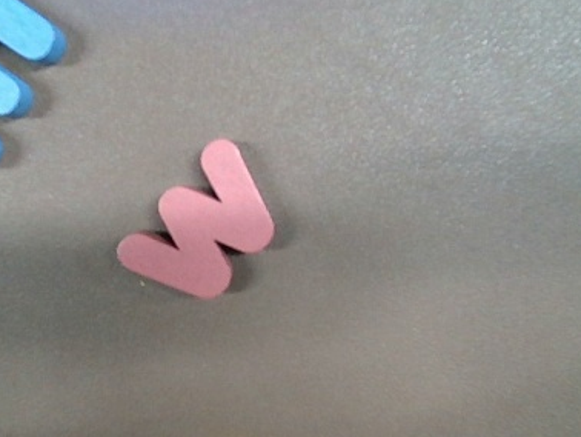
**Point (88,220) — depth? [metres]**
0.137

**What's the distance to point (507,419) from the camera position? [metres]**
0.144

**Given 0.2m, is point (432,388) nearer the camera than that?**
Yes

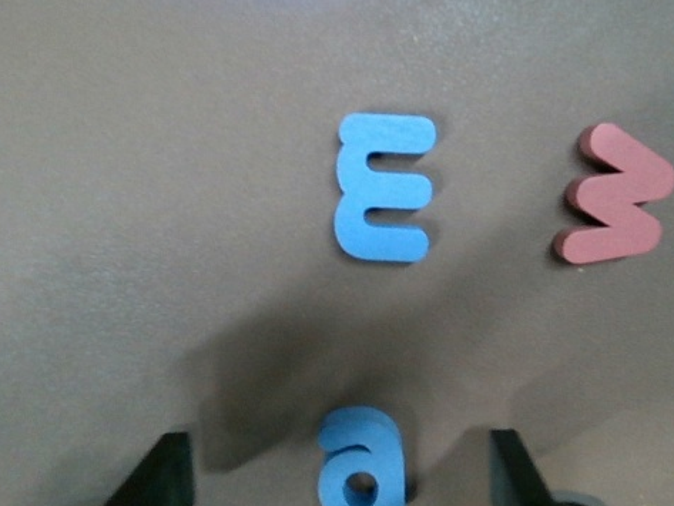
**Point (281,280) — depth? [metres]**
0.152

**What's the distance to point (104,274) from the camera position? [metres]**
0.155

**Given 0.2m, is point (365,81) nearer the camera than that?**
Yes

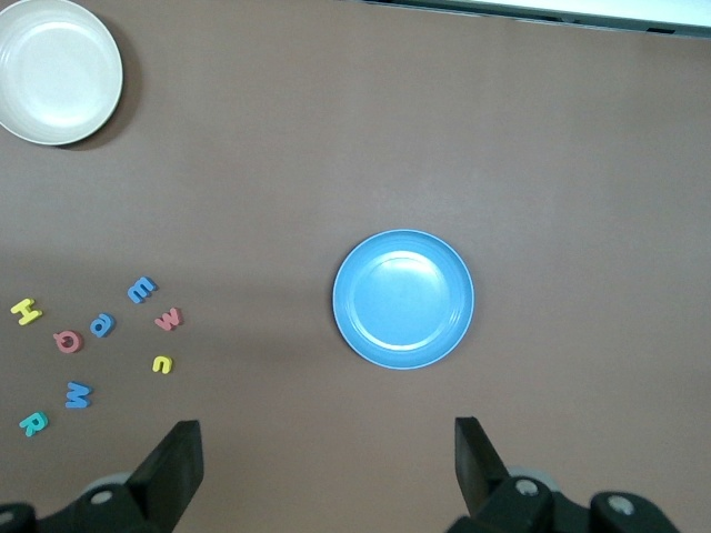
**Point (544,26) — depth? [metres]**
0.607

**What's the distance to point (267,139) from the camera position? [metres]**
0.618

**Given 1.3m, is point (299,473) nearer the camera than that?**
Yes

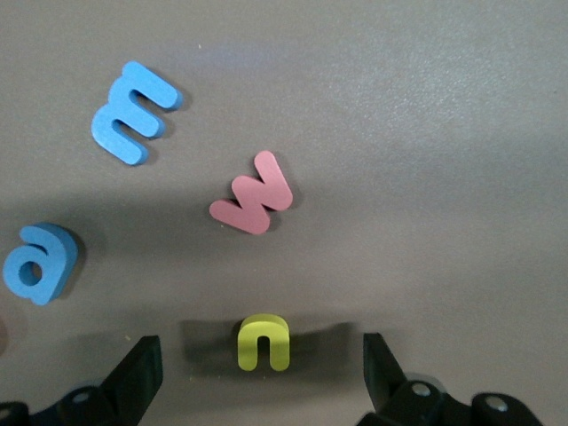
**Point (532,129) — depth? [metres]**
0.146

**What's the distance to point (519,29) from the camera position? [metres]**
0.140

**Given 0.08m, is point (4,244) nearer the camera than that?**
No

